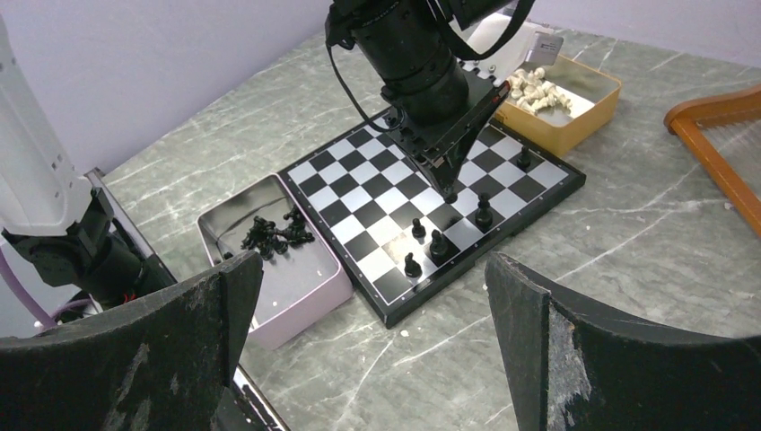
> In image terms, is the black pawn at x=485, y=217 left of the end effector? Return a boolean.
False
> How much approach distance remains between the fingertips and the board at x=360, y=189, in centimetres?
Roughly 26.1 cm
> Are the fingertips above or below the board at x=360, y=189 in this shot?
Below
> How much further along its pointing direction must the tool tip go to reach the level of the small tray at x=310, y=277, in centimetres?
Roughly 14.9 cm
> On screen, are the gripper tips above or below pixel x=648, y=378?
Above
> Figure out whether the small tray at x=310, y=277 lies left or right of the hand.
Left
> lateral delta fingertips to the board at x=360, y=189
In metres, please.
Left: 0.030 m
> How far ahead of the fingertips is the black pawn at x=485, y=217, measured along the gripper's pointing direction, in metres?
Roughly 0.187 m
